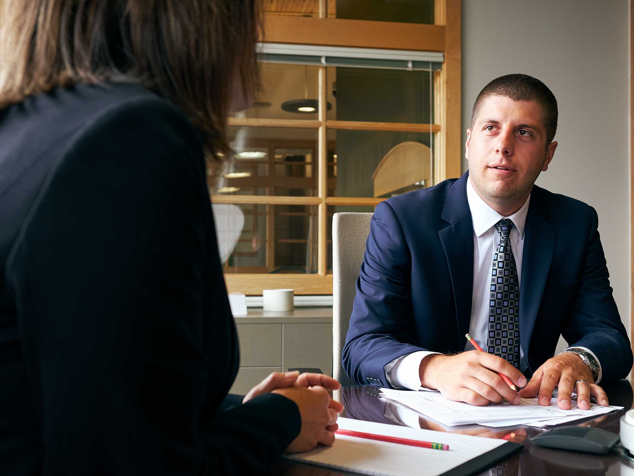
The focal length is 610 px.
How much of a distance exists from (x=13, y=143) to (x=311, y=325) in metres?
2.41

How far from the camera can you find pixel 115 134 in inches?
18.7

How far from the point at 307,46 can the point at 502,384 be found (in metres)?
2.64

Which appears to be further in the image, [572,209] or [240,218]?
[240,218]

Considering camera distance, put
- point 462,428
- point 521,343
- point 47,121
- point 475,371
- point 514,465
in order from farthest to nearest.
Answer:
1. point 521,343
2. point 475,371
3. point 462,428
4. point 514,465
5. point 47,121

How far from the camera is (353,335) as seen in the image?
58.6 inches

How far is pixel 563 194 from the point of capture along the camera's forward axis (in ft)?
11.4

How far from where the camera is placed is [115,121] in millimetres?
480

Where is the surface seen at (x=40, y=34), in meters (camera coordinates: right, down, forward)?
(-0.27, -0.20, 0.60)

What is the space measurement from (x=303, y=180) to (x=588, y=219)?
188 centimetres

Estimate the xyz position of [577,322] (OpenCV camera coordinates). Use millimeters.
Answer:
(699, 226, 1621)

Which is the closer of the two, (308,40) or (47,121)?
(47,121)

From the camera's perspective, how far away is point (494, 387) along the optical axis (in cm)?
105

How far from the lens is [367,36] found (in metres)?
3.35

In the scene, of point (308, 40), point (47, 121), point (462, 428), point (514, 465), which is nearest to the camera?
point (47, 121)

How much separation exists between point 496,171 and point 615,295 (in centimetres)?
234

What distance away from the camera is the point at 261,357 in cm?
284

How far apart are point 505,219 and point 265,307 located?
170cm

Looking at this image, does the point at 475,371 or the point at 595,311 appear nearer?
the point at 475,371

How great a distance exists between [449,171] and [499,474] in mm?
2870

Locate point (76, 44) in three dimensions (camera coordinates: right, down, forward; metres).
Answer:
(-0.23, -0.19, 0.59)

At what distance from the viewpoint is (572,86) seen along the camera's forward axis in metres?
3.54

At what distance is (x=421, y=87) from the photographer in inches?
138
